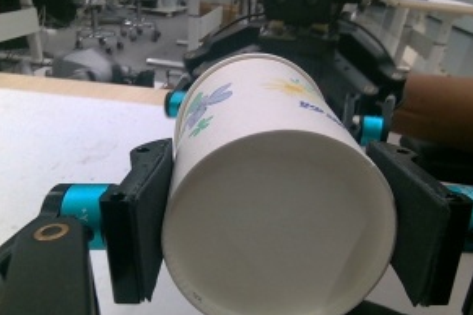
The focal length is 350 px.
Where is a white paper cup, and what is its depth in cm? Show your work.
Position in the image: (278, 224)
Edge pixels: (169, 270), (350, 137)
Size in the image = sqrt((350 - 169)^2 + (270 - 137)^2) = 225 px
Real size: about 5.2 cm
Depth = focal length * real size / size in the image = 350 * 5.2 / 225 = 8.1 cm
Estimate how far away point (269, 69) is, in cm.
12.5
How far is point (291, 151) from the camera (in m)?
0.077
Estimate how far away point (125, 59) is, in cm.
277.8
